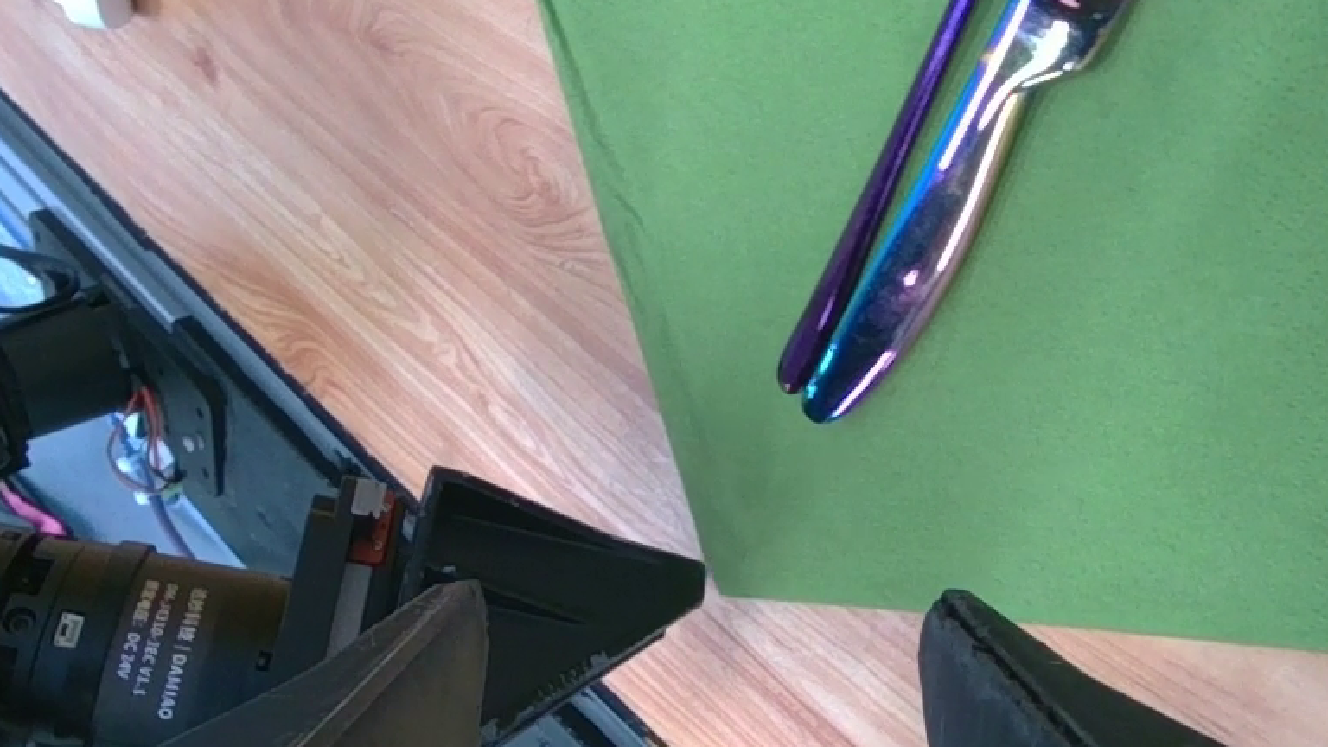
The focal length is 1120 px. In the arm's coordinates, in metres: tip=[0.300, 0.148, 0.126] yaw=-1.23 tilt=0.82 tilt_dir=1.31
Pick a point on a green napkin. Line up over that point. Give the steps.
Green napkin: pixel (1202, 434)
Going straight down, the gripper lands at: (1074, 376)
Offset right in the picture ~ 0.026 m
Offset up in the picture ~ -0.006 m
Picture right, in the arm's axes = (cos(yaw), sin(yaw)) = (cos(-1.23), sin(-1.23)) = (0.334, -0.942)
Picture up, in the arm's axes = (-sin(yaw), cos(yaw)) = (0.942, 0.334)
Move = offset right * picture right + offset up * picture up = 0.026 * (0.334, -0.942) + (-0.006) * (0.942, 0.334) = (0.003, -0.026) m
Goal = tip + move = (0.300, 0.148) + (0.003, -0.026) = (0.303, 0.122) m
Length of the move = sqrt(0.003**2 + (-0.026)**2) = 0.026 m
Lined up to begin with (within 0.02 m)? 0.026 >= 0.02, so no
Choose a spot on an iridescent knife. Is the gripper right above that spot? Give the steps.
Iridescent knife: pixel (948, 196)
Going straight down, the gripper lands at: (1074, 376)
Offset right in the picture ~ -0.029 m
Offset up in the picture ~ 0.032 m
Picture right, in the arm's axes = (cos(yaw), sin(yaw)) = (cos(-1.23), sin(-1.23)) = (0.334, -0.942)
Picture up, in the arm's axes = (-sin(yaw), cos(yaw)) = (0.942, 0.334)
Move = offset right * picture right + offset up * picture up = -0.029 * (0.334, -0.942) + 0.032 * (0.942, 0.334) = (0.020, 0.038) m
Goal = tip + move = (0.300, 0.148) + (0.020, 0.038) = (0.320, 0.186) m
Length of the move = sqrt(0.020**2 + 0.038**2) = 0.043 m
Lined up (within 0.02 m)? 0.043 >= 0.02, so no
